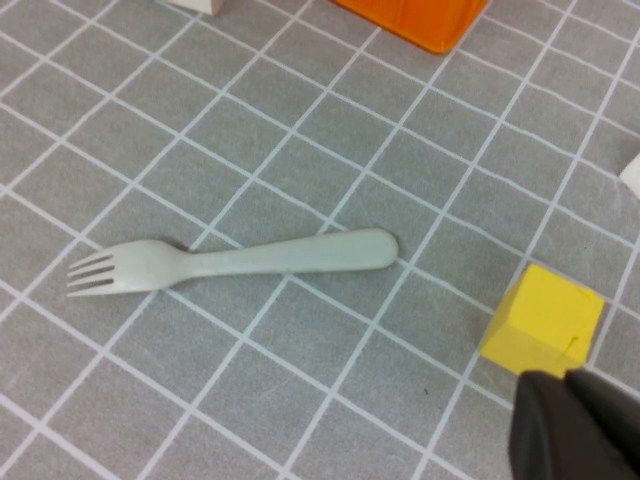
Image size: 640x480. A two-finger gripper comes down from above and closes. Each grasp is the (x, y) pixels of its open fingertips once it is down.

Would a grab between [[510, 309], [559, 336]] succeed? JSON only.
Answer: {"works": false, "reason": "too_narrow"}

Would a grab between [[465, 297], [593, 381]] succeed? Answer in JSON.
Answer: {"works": true}

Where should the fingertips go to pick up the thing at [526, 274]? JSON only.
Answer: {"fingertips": [[472, 304], [589, 364]]}

